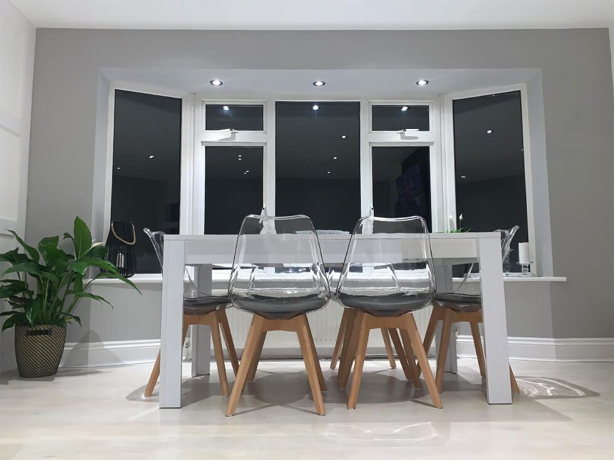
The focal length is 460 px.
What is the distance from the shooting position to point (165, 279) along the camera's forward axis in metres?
2.01

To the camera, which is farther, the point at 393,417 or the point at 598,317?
the point at 598,317

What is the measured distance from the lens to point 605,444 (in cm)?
149

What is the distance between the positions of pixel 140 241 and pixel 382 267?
2255 millimetres

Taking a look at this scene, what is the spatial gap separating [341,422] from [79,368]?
81.2 inches

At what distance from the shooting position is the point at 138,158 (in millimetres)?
3645

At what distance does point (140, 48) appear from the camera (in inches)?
133

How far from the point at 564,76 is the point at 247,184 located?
2.55 meters

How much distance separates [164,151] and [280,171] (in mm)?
960

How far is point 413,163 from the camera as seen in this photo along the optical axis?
3895 mm

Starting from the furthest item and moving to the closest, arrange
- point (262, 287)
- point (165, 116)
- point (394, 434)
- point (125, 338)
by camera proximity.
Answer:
point (165, 116), point (125, 338), point (262, 287), point (394, 434)

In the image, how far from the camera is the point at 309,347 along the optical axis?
193 centimetres

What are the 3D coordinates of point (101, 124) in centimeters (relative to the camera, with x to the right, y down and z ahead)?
(-151, -78, 338)

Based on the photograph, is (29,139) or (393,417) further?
(29,139)

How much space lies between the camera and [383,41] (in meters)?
3.44

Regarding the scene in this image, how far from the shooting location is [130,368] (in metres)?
3.02

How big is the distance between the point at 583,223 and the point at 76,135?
3.66 meters

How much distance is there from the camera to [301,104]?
12.9ft

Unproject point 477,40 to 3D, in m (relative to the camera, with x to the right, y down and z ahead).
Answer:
(1.27, -1.41, 3.43)

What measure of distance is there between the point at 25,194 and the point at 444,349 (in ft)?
9.42

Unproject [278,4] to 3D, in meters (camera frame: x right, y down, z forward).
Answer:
(-0.19, -1.53, 3.12)

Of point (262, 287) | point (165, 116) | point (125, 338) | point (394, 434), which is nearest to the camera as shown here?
point (394, 434)

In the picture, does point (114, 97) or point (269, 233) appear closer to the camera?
point (269, 233)
